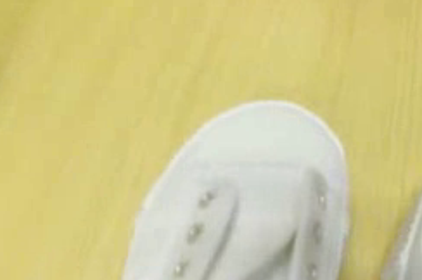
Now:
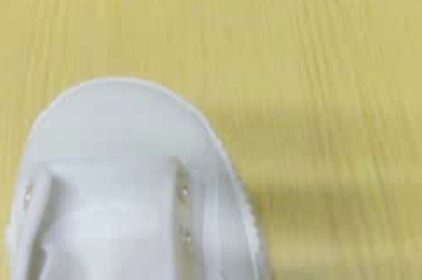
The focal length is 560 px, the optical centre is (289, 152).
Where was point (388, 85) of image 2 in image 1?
out of view
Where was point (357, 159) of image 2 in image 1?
out of view
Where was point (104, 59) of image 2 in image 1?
out of view
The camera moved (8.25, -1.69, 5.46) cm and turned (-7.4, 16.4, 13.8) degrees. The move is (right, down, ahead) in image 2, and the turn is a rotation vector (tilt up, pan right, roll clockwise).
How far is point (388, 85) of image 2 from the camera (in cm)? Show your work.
Match in image 1: out of view, so can't triangulate
Estimated depth ≈ 24.8 cm
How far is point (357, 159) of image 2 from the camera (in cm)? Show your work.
Match in image 1: out of view, so can't triangulate
Estimated depth ≈ 22.6 cm
